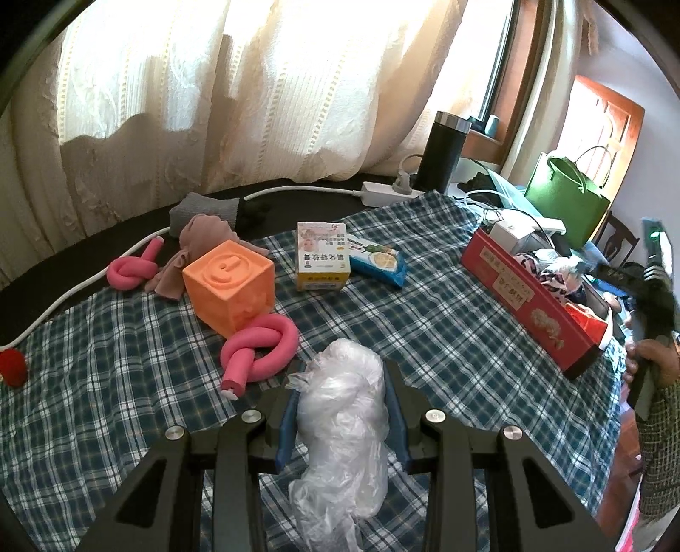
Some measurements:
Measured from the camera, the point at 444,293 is 28.4 centimeters away.
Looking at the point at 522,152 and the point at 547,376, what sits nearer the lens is the point at 547,376.
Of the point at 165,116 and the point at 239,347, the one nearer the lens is the point at 239,347.
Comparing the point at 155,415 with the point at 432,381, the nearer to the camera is the point at 155,415.
